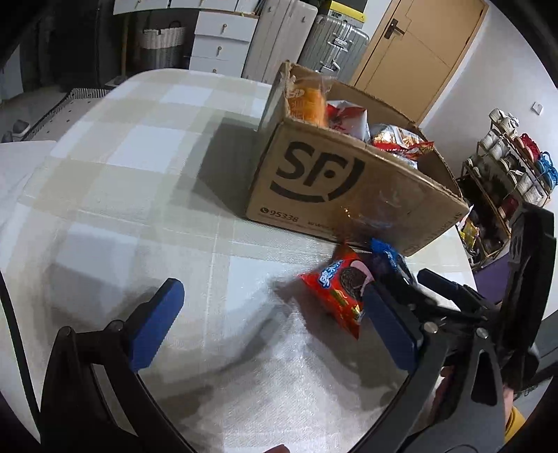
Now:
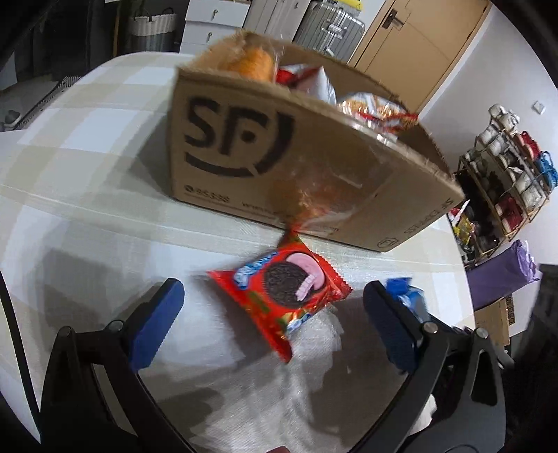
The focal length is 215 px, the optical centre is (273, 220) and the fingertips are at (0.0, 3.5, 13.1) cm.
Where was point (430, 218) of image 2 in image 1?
[444, 228]
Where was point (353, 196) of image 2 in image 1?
[392, 215]
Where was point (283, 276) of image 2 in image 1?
[351, 277]
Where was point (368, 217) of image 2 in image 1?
[400, 230]
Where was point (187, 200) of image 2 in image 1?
[257, 220]
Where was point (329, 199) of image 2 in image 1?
[374, 218]
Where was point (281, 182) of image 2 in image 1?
[342, 206]
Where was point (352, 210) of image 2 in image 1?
[389, 225]
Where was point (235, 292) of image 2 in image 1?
[321, 290]
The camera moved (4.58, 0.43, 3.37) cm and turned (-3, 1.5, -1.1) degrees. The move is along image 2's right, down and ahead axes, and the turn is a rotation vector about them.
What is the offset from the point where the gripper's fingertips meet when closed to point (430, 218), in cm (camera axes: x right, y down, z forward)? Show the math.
In image 1: (444, 228)
Lens distortion: too large to triangulate
Estimated depth ≈ 13.0 cm
Right of the camera ≈ 11.9 cm
Down from the camera ≈ -0.2 cm
Offset = (right, down, depth) − fingertips = (11.9, -0.2, 13.0) − (0.0, 3.5, 13.1) = (11.9, -3.7, -0.1) cm
Between the fingers? no
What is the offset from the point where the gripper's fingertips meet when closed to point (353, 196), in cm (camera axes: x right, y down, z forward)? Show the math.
In image 1: (392, 215)
Lens distortion: too large to triangulate
Estimated depth ≈ 12.1 cm
Right of the camera ≈ 4.7 cm
Down from the camera ≈ -1.4 cm
Offset = (right, down, depth) − fingertips = (4.7, -1.4, 12.1) − (0.0, 3.5, 13.1) = (4.7, -4.9, -1.0) cm
Between the fingers? no
